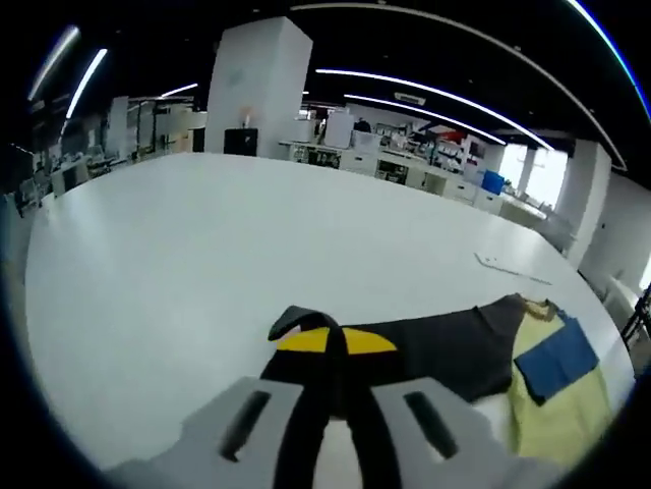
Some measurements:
Measured in 3D, the distance from the dark sleeve at 436,346 to pixel 181,222 is 51 cm.
For pixel 271,300 versus pixel 170,239, closer to the camera is pixel 271,300.
The straight-line distance between pixel 170,239 and pixel 217,91 is 321 cm.
Comparing the dark sleeve at 436,346 with pixel 357,286, the object at greater depth is pixel 357,286.
